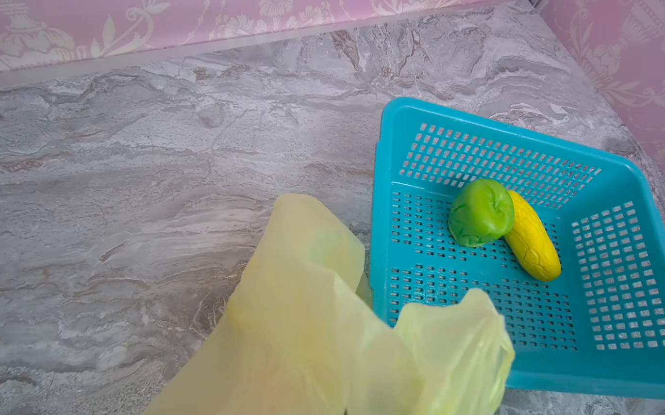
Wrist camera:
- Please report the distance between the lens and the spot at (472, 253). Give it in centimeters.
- 40.9 cm
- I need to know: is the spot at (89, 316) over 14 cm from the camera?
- yes
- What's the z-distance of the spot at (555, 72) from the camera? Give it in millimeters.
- 606 mm
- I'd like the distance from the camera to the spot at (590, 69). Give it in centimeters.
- 67.2 cm
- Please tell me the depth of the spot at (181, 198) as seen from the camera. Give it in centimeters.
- 37.6 cm
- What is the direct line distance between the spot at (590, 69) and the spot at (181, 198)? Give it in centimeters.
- 82.4 cm
